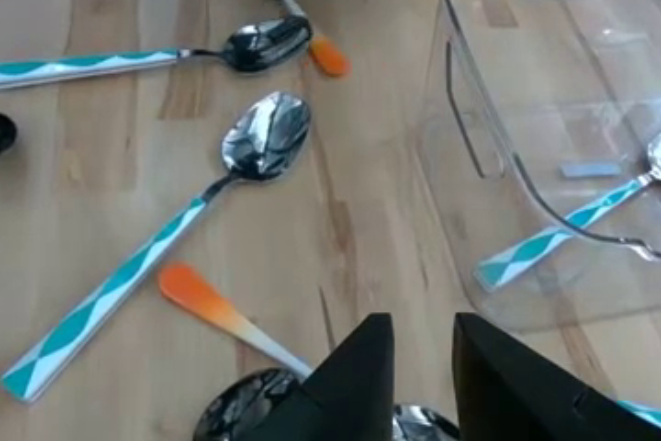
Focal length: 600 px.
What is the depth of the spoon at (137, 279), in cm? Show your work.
Actual size ~ 19.7 cm
Edge pixels: (25, 402), (302, 102)
Size in pixels = sqrt((302 - 25)**2 + (402 - 102)**2) = 408 px
Distance = focal length * actual size / size in pixels = 600 * 19.7 / 408 = 29.0 cm
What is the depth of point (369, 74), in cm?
38.7
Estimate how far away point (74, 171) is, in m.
0.313
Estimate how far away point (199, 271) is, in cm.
29.6
